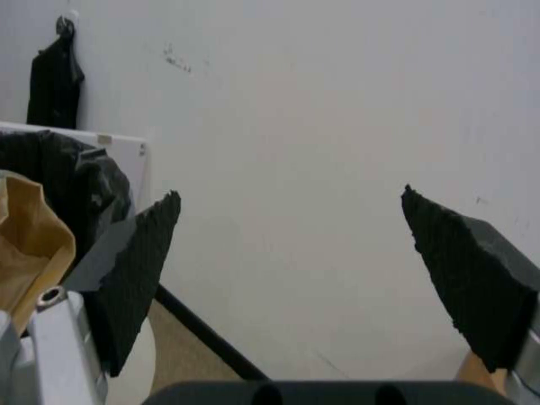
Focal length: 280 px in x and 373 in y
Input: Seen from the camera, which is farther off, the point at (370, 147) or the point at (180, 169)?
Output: point at (180, 169)
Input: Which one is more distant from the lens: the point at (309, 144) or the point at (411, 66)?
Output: point at (309, 144)
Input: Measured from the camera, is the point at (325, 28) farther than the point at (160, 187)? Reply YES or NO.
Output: NO.
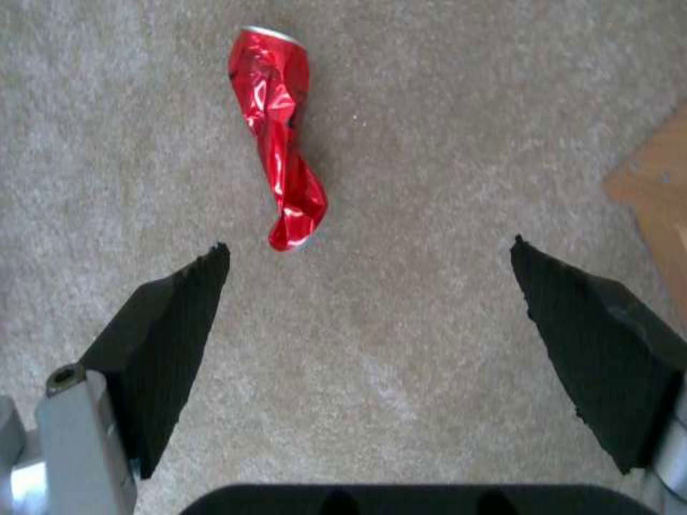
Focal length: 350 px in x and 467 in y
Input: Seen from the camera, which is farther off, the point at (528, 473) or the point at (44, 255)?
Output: point at (528, 473)
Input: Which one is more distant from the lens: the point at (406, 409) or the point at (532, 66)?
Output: point at (406, 409)
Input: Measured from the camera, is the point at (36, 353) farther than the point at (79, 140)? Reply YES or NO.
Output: YES.
